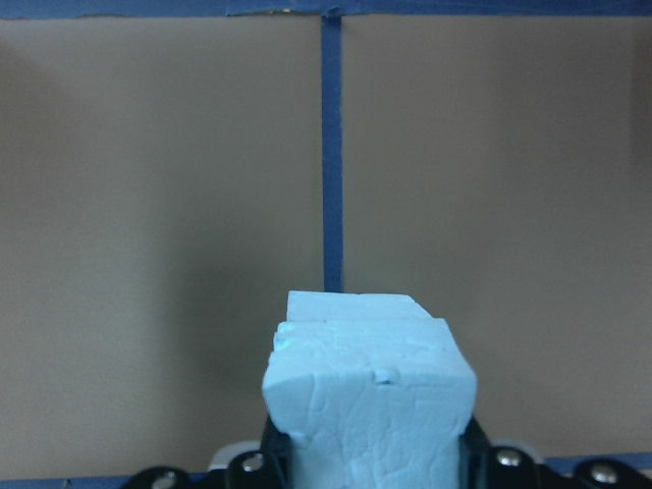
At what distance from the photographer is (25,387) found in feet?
0.783

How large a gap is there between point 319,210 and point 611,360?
0.560 ft

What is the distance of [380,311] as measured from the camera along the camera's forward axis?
0.202 m

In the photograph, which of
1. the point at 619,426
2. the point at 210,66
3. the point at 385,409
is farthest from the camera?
the point at 619,426

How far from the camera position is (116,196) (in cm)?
23.0

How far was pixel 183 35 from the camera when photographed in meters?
0.223

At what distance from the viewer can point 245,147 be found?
0.229m

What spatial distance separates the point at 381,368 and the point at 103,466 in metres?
0.189

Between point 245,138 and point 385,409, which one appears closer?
point 385,409

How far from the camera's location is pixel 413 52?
0.227 m

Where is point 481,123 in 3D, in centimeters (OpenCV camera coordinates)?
(7.4, -5.9, 23.1)

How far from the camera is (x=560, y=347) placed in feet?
0.797

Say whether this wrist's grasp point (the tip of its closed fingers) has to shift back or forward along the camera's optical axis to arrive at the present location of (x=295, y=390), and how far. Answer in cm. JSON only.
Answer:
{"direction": "back", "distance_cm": 2.7}

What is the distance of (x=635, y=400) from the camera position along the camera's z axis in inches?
9.72

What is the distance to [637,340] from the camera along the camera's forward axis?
0.800 ft

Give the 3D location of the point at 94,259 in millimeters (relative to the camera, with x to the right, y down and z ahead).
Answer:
(-117, 8, 233)

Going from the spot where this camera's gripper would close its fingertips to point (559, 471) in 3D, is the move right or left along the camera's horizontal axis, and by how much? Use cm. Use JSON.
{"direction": "right", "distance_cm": 3.9}

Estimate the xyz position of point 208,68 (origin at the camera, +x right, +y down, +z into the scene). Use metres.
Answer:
(-0.058, -0.084, 0.225)

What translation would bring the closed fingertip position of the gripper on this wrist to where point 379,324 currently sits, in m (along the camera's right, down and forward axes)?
(0.005, -0.030, 0.004)

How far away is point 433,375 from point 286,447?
45mm

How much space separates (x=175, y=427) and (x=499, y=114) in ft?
0.744

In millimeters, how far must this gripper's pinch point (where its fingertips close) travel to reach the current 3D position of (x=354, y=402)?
31

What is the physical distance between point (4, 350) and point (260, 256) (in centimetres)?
13.8

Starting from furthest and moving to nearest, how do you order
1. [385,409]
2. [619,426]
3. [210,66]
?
[619,426]
[210,66]
[385,409]

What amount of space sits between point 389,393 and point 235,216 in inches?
5.13

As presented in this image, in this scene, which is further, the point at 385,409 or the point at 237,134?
the point at 237,134
